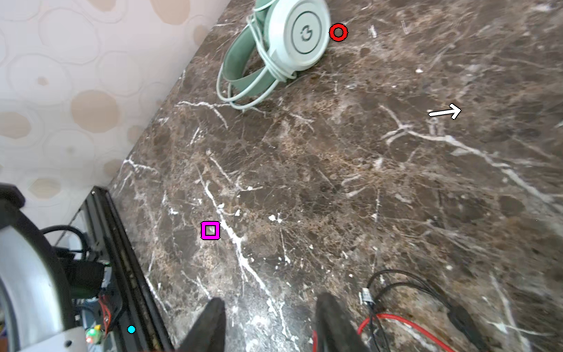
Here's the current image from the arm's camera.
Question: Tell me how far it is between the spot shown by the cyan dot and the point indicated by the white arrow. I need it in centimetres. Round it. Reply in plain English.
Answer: ~54 cm

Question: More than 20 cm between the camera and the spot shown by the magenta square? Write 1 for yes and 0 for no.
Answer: 1

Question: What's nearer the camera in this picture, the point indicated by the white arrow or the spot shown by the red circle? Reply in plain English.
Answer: the point indicated by the white arrow

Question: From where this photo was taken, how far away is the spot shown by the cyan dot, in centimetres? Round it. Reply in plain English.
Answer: That's 38 cm.

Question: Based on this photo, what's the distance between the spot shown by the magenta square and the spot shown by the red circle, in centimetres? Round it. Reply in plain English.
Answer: Looks like 37 cm.

